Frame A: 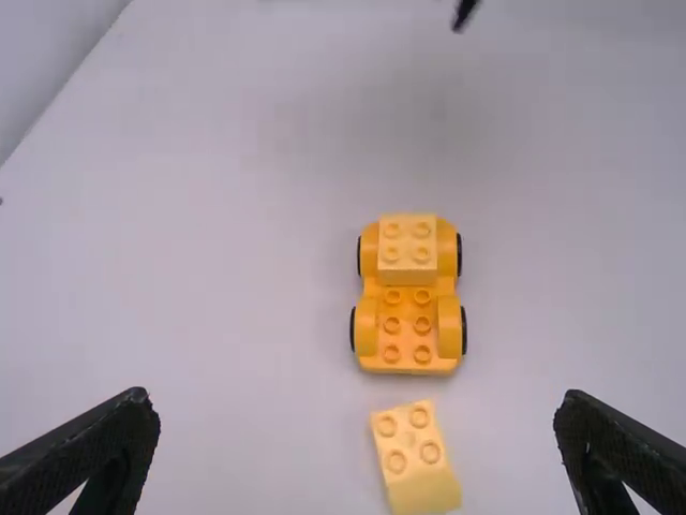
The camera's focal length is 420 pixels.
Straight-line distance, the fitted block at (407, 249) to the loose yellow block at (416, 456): 10.3 cm.
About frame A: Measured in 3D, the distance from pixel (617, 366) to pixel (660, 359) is 2.2 cm.
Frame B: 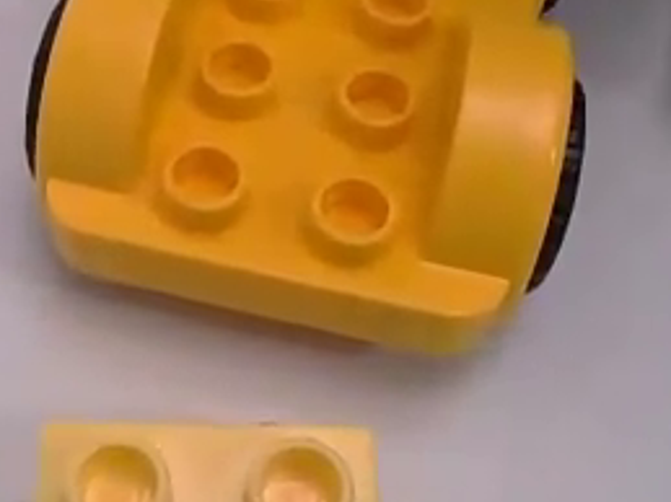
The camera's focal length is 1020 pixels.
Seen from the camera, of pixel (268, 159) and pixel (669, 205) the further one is pixel (669, 205).
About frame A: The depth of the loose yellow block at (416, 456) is 19.2 cm.
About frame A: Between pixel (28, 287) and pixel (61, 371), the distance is 8.4 cm.
